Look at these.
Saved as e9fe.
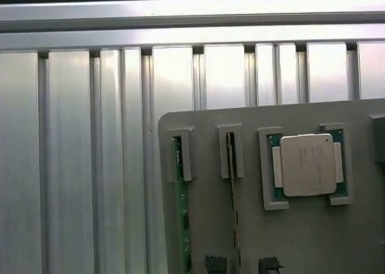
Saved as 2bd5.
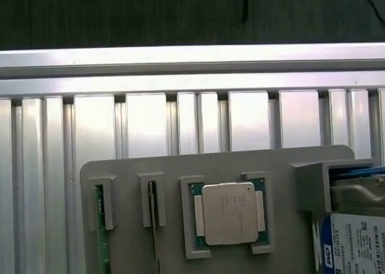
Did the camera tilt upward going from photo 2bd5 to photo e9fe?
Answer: no
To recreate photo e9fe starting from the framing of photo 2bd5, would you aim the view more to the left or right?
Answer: left
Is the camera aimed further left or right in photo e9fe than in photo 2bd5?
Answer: left
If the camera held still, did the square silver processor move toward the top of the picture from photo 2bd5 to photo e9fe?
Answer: yes
